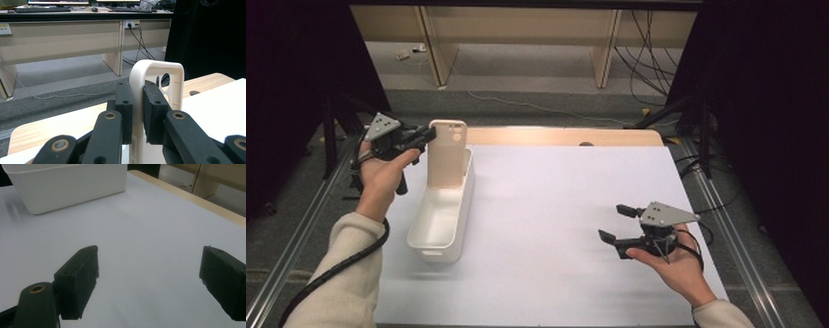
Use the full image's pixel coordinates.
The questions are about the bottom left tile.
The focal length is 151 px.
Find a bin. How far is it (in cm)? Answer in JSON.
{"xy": [68, 182], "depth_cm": 33.6}
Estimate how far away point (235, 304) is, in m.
0.071
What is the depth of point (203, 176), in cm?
161.8
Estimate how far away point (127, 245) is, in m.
0.283
